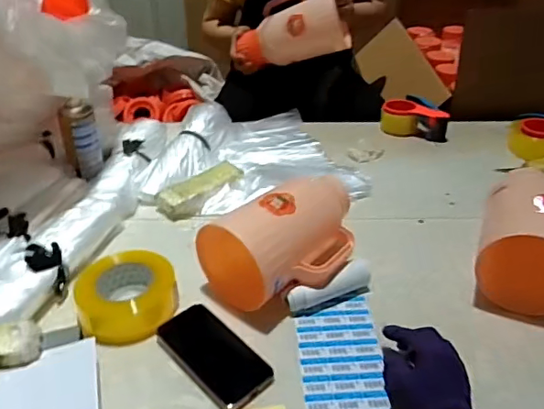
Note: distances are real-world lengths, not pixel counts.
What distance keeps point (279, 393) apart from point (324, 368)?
7.0 centimetres

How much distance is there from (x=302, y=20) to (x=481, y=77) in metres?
0.44

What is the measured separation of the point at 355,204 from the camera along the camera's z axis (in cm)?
98.9

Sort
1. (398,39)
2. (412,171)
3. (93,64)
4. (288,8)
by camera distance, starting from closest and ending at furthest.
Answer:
(93,64)
(412,171)
(288,8)
(398,39)

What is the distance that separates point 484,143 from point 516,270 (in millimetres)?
442

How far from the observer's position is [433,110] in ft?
3.74

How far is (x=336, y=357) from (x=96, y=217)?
1.499ft

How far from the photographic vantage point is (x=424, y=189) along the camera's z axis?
1.01 meters

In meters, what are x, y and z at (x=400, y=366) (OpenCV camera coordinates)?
(0.151, 0.188, 0.627)

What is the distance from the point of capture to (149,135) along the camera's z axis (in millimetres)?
1133

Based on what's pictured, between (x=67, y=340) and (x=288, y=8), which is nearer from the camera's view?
(x=67, y=340)

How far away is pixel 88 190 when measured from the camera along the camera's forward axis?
96.4 cm

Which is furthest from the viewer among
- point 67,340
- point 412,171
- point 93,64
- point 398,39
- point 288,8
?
point 398,39

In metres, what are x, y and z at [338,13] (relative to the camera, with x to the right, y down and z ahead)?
(0.156, -0.449, 1.206)

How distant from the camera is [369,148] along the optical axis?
113.0 centimetres

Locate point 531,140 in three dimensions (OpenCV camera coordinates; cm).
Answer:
(55.4, -13.6, 110.4)

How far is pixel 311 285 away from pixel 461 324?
8.59 inches

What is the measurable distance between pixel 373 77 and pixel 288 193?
41.61 inches

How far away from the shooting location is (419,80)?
55.20 inches

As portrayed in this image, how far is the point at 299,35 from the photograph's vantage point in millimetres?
1234

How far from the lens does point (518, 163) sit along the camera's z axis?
103.9 centimetres

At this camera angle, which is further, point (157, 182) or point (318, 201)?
point (157, 182)

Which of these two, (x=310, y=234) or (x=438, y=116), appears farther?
(x=438, y=116)
